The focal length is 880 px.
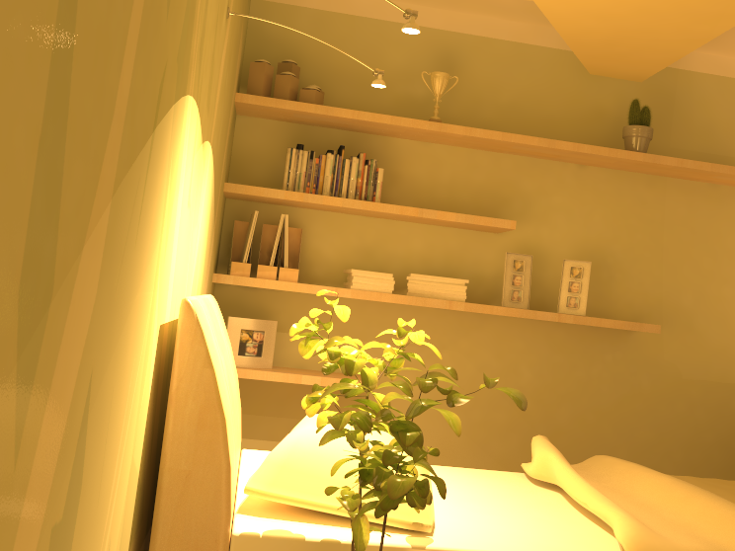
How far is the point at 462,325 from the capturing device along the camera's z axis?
4.28 meters

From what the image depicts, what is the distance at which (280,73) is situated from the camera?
4065 millimetres

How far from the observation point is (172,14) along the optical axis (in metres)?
1.53

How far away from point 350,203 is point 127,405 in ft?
7.92

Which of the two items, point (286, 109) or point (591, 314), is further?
point (591, 314)

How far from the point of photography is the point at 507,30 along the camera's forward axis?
14.2 feet

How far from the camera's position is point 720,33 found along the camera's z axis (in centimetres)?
343

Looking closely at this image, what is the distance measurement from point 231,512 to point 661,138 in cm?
327

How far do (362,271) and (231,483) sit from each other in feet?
6.60

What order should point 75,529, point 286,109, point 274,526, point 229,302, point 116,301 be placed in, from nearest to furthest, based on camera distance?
1. point 75,529
2. point 116,301
3. point 274,526
4. point 286,109
5. point 229,302

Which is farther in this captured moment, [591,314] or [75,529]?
[591,314]

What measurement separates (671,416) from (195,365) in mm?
3139

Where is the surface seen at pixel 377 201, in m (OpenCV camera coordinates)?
(0.05, -0.34, 3.98)

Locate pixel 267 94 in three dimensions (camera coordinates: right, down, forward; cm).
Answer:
(-45, -82, 395)

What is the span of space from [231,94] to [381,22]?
1050 mm

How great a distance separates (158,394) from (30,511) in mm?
1195

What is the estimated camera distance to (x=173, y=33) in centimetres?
158

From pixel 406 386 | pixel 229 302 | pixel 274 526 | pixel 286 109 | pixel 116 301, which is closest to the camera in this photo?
pixel 116 301

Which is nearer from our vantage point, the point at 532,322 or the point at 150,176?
the point at 150,176

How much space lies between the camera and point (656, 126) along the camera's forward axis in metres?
4.41

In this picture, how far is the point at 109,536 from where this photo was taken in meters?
1.56

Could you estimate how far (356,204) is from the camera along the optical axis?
392 centimetres

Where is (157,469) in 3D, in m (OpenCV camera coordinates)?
(-0.55, 0.51, 2.34)
